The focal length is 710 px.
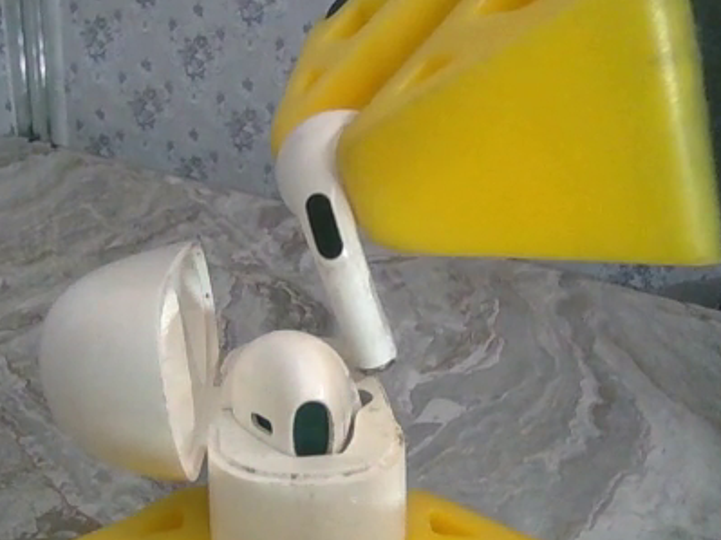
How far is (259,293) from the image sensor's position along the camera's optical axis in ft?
1.717

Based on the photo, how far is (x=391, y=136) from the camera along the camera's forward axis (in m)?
0.078

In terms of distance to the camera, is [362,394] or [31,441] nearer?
[362,394]

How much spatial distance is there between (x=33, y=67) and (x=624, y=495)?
2.287 ft

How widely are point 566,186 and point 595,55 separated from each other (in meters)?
0.014

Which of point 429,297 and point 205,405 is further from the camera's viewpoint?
point 429,297

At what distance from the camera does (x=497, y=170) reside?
7.7cm

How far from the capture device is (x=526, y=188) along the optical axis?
7.8 cm

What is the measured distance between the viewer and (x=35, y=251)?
1.726 feet

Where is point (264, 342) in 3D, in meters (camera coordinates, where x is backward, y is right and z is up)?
(-0.072, -0.010, -0.007)

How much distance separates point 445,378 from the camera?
18.52 inches

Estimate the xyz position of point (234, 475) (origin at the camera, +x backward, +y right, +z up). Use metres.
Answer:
(-0.064, -0.012, -0.019)

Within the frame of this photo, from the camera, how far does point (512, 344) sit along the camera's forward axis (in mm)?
517

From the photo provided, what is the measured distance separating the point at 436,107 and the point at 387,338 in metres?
0.030

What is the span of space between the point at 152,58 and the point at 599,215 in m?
0.723

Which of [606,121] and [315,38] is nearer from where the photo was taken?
[606,121]

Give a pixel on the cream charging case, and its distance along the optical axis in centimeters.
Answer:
(304, 526), 6.3 centimeters

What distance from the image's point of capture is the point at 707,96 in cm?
7.4
